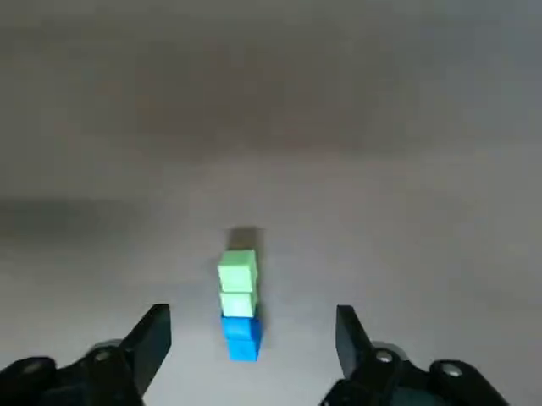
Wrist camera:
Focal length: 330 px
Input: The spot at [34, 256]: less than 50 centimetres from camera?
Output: yes
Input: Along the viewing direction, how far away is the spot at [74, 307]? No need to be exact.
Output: about 26 centimetres
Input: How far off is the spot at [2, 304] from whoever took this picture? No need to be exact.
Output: about 27 centimetres
